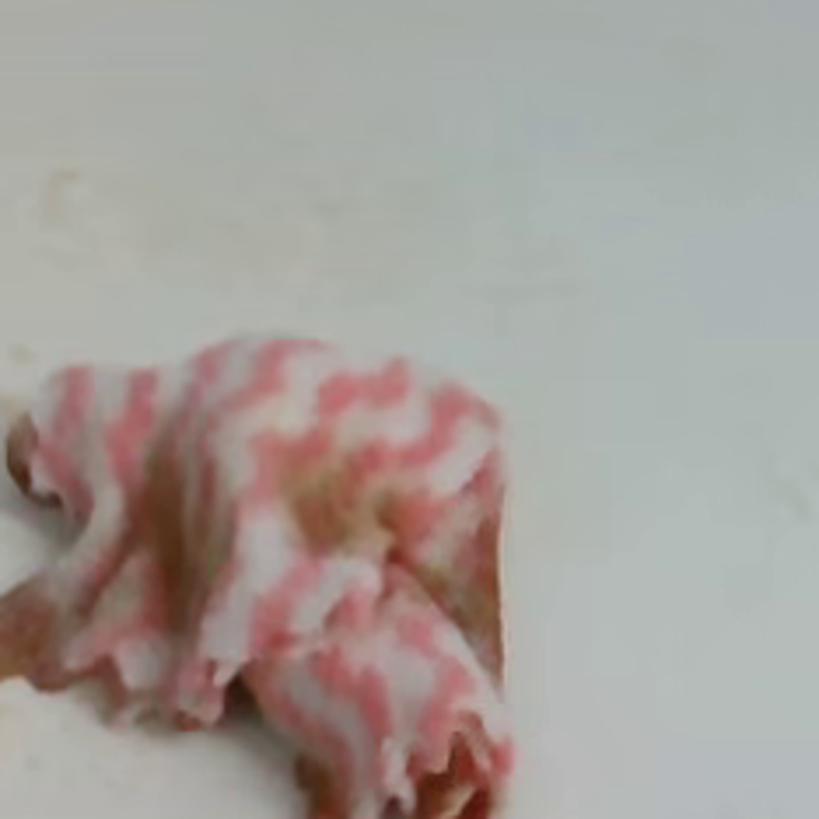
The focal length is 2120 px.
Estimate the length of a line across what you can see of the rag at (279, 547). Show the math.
Physical size ≈ 7.2 cm
Edge pixels: (216, 723), (348, 357)
Size in the image = √((348 - 216)² + (723 - 357)²) = 389 px
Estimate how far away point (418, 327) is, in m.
0.453
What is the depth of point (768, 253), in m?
0.481
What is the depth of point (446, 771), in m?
0.340
